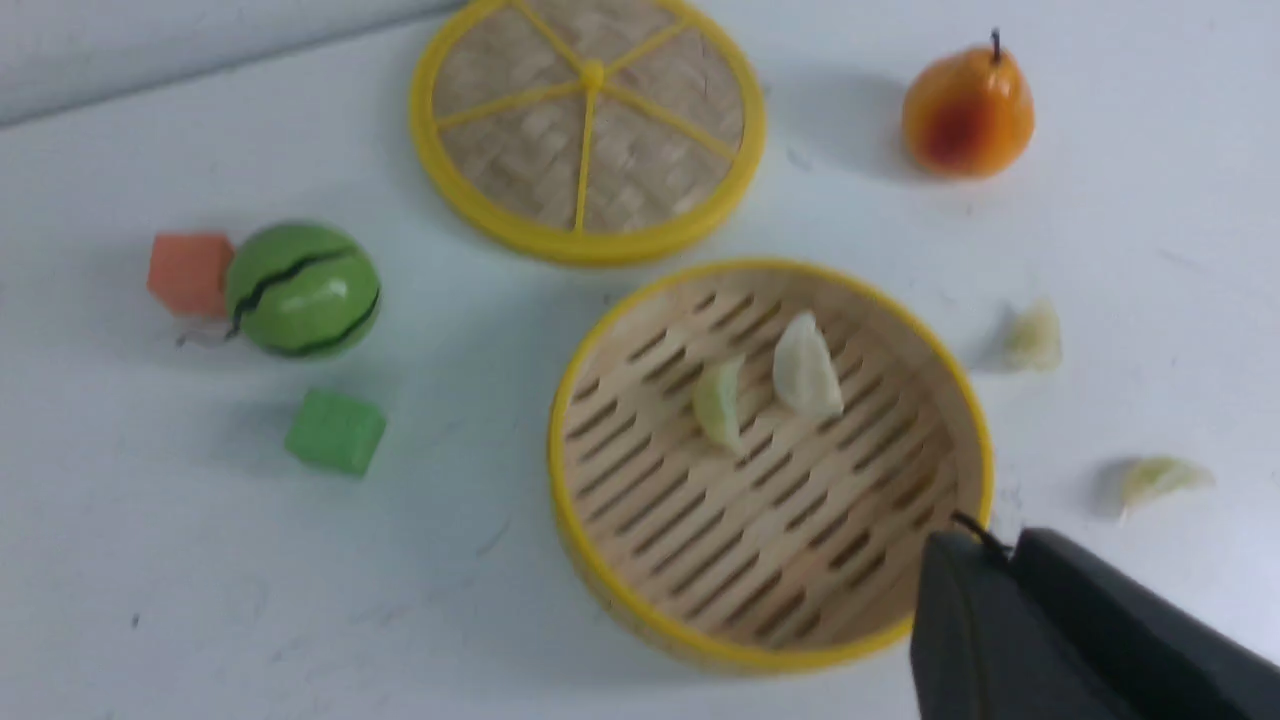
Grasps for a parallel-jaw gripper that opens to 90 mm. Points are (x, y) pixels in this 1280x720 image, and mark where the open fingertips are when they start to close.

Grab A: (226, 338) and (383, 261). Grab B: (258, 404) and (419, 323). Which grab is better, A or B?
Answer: A

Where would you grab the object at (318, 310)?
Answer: [[222, 333], [383, 260]]

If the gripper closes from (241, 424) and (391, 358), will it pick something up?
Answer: No

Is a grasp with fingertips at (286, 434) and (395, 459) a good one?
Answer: Yes

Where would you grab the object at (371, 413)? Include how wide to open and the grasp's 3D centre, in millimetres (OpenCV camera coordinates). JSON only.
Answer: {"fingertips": [[266, 480], [417, 408]], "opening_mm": 86, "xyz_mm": [-164, 39, 491]}

